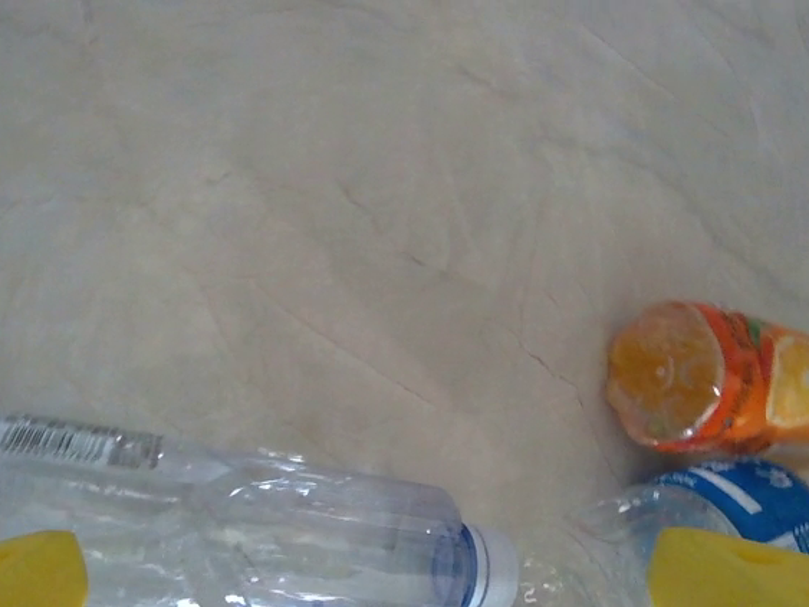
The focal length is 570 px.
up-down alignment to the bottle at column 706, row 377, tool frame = down: 0.031 meters
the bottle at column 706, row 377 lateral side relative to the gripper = right
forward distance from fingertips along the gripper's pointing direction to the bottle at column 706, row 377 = 0.118 meters
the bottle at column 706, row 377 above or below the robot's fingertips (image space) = above
